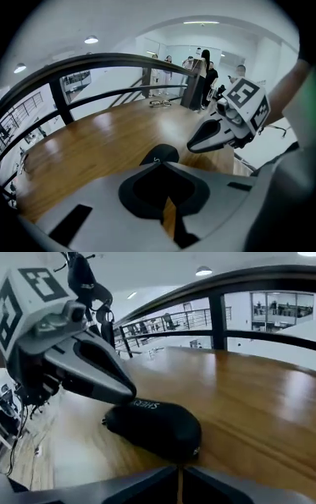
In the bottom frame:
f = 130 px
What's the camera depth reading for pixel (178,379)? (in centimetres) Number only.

32.4

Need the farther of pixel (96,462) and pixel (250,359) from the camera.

pixel (250,359)

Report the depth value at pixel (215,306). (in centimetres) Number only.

48.2

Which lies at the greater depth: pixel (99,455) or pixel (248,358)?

pixel (248,358)

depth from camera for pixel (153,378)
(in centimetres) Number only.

37.8

